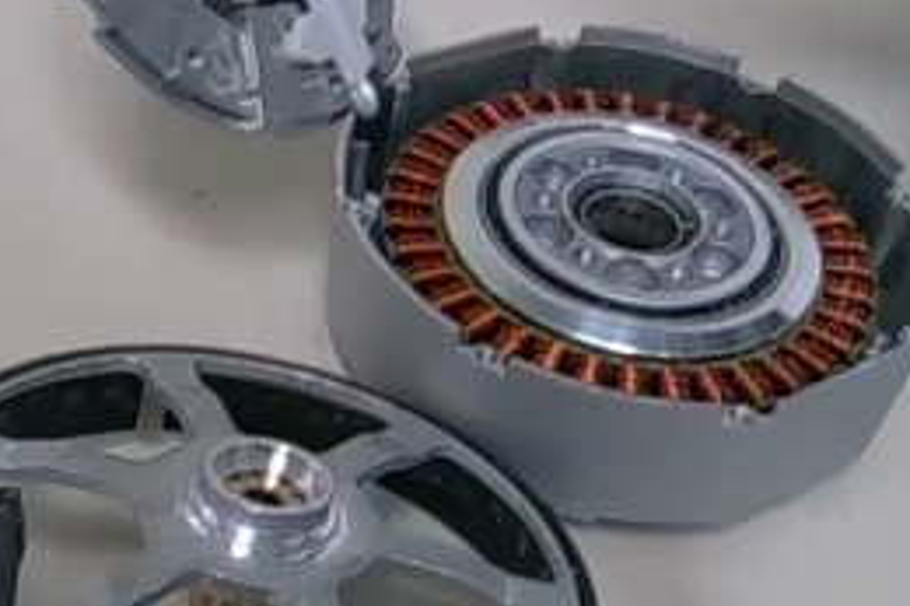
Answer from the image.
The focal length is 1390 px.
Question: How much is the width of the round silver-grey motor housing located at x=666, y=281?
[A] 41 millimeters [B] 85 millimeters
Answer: B

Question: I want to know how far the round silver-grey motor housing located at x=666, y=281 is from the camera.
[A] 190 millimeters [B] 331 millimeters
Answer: A

